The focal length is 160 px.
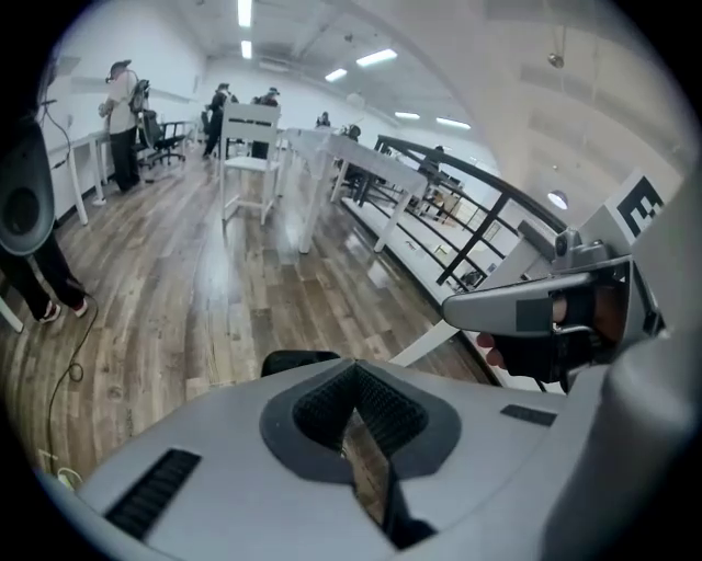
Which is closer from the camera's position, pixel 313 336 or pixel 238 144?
pixel 313 336

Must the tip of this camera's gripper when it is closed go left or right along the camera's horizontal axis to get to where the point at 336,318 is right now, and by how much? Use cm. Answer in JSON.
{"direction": "left", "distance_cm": 9.8}

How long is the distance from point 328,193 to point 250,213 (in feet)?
4.638

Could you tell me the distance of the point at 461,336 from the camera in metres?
1.040

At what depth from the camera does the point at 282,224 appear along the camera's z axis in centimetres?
129.6

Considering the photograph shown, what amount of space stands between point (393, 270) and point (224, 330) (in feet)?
4.009

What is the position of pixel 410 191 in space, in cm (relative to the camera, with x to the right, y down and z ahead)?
(41.6, -63.9, 110.3)

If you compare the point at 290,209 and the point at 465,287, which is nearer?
the point at 465,287

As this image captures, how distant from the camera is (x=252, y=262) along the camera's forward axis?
0.893 metres

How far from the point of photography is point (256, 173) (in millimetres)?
2066

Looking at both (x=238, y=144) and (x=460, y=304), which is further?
(x=238, y=144)

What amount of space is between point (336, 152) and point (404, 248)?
109.8 cm

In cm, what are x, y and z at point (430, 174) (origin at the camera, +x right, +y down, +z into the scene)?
(135.8, -183.9, 252.0)

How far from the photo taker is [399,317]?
3.285 ft

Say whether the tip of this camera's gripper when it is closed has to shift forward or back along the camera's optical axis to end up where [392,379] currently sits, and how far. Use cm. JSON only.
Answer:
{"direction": "back", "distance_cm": 3.0}

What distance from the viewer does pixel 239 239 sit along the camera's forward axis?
984 mm

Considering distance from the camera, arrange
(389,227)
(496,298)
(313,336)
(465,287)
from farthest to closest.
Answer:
(389,227) > (465,287) > (313,336) > (496,298)

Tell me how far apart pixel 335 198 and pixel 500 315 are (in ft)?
7.549

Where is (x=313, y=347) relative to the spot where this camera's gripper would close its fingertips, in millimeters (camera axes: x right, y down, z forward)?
(-185, 251, 571)

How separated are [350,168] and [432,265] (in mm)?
2018

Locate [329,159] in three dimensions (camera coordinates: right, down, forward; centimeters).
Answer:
(-12.0, -59.0, 71.8)

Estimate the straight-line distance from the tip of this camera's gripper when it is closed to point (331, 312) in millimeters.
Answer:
760

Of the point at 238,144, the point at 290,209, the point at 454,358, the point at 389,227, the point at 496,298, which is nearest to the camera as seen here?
the point at 496,298

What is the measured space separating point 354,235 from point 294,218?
59.4cm

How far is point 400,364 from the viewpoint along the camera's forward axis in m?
0.544

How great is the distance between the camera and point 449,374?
800 millimetres

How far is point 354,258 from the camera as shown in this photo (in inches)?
51.21
